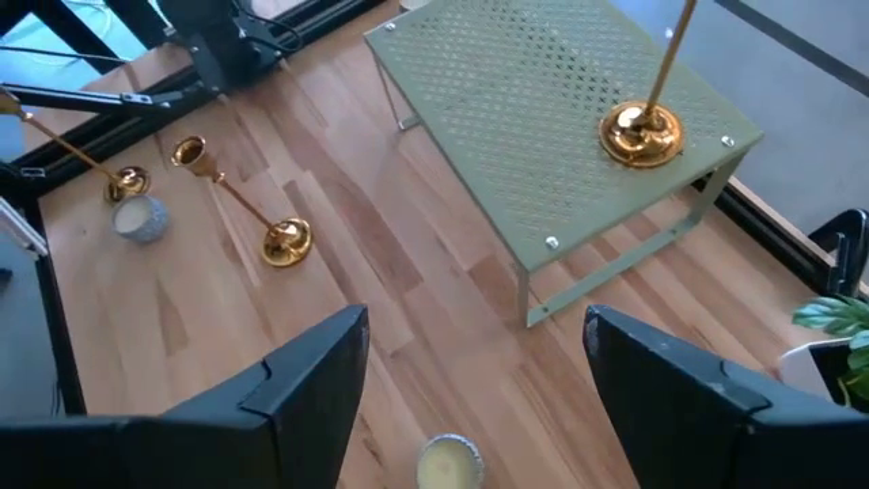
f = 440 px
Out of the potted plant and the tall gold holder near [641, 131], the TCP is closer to the tall gold holder.
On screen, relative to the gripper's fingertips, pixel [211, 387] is lower.
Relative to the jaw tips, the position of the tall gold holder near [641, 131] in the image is higher.
